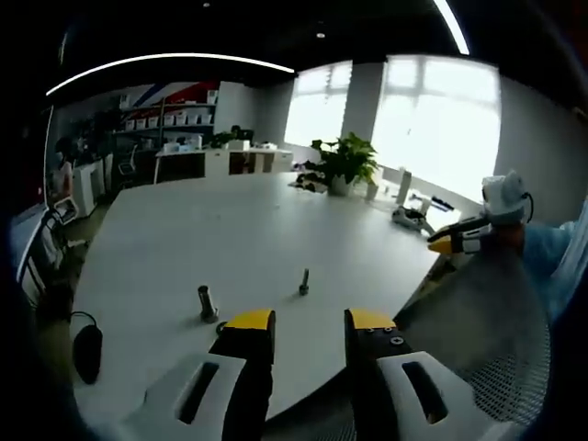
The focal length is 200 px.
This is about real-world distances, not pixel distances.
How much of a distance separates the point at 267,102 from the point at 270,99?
6.69 inches

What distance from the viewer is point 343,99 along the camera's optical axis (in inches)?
120.14

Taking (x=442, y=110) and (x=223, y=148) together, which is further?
(x=223, y=148)

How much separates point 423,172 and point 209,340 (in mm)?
2723

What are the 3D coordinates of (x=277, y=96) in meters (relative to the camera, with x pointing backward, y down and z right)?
(-4.579, -3.584, -0.802)

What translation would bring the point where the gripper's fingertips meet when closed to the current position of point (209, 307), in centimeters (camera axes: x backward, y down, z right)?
(-13.3, 8.0, -14.9)

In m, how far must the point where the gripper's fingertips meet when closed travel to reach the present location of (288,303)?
0.24

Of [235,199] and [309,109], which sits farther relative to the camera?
[309,109]

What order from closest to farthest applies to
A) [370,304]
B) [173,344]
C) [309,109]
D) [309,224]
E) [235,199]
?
[173,344]
[370,304]
[309,224]
[235,199]
[309,109]

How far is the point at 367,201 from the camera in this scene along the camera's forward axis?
105.8 cm

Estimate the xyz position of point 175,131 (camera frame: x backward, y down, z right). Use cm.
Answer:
(-387.9, -247.3, -351.9)

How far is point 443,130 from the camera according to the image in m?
1.79

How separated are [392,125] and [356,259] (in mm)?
2665

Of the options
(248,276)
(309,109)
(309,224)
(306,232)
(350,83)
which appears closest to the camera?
(248,276)

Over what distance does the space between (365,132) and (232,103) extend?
4.20 meters

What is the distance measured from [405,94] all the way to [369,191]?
2173 mm

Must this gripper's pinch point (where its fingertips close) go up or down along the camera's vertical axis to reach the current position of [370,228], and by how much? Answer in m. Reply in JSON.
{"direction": "up", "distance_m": 0.035}

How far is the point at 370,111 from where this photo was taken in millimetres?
2552

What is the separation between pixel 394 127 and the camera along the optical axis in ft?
7.74

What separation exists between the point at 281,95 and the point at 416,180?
4243 millimetres

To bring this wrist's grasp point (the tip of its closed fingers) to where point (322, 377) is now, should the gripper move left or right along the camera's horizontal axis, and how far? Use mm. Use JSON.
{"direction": "right", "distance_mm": 25}

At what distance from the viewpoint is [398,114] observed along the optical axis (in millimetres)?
2252

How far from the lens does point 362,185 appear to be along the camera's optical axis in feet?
4.18

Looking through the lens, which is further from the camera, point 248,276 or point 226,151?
point 226,151

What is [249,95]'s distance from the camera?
481.8cm

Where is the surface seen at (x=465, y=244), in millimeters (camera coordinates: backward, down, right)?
(-218, 31, 239)

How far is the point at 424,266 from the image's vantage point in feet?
1.68
